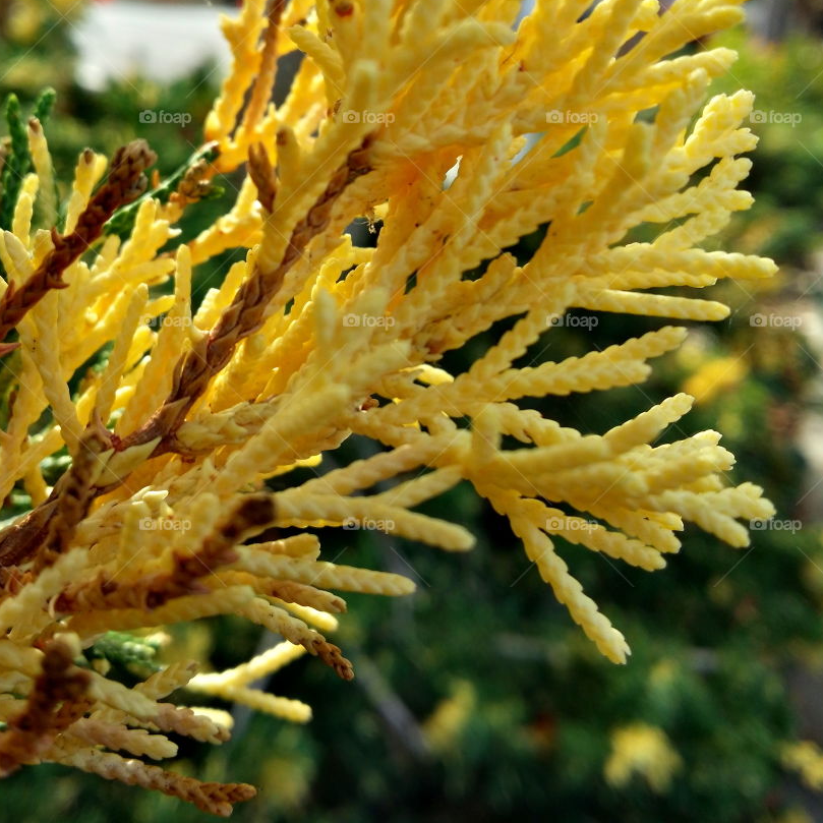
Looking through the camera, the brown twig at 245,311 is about 13 cm away.
